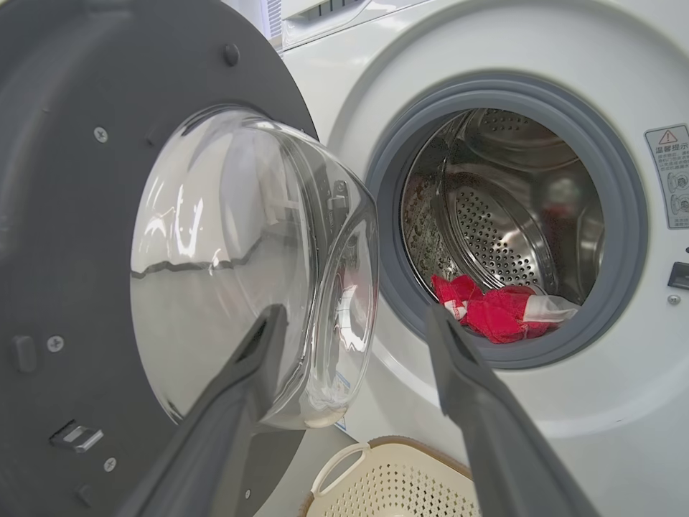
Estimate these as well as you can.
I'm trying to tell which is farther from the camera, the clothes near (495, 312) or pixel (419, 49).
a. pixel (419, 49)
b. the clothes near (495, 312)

b.

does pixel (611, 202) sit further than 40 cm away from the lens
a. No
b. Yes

a.

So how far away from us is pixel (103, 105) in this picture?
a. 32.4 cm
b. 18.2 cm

b.

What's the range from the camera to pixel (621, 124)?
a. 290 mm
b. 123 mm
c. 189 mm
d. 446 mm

a.

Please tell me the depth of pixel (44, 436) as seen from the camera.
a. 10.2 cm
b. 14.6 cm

b.

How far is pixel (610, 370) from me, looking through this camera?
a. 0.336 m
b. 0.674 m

a.

